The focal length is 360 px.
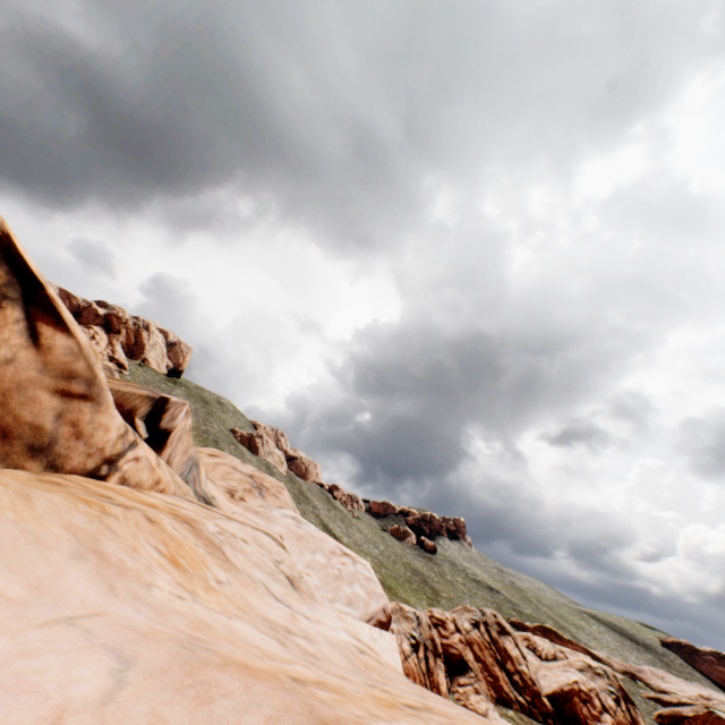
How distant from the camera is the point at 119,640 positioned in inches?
111

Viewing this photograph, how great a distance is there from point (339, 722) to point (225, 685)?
88 cm

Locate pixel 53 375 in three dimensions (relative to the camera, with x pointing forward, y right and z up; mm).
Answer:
(6309, -5372, -227)

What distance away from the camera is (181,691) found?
248 centimetres

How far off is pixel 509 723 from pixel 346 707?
48.9 metres

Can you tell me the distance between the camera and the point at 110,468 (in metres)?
7.22

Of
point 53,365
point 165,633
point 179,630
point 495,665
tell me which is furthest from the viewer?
point 495,665

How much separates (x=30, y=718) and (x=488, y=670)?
56.1 m

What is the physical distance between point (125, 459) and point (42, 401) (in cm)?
205

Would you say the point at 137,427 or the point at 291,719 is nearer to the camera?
the point at 291,719

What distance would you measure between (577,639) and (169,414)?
9394cm

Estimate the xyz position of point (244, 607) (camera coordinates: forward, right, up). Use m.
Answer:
(5.20, -1.70, -3.52)

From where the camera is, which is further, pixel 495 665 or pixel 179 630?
pixel 495 665

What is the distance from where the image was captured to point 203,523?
7.14 m

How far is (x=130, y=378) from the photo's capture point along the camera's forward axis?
260 ft

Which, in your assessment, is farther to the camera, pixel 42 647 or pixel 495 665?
pixel 495 665

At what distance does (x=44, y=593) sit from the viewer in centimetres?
320

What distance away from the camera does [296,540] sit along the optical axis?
65.8 ft

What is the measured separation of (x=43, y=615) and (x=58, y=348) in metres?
5.12

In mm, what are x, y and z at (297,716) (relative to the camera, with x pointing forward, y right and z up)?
(2598, -467, -2537)

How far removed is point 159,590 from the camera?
4.31 metres

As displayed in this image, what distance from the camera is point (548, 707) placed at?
4156 centimetres

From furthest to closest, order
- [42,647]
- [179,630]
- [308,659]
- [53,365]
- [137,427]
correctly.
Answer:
1. [137,427]
2. [53,365]
3. [308,659]
4. [179,630]
5. [42,647]
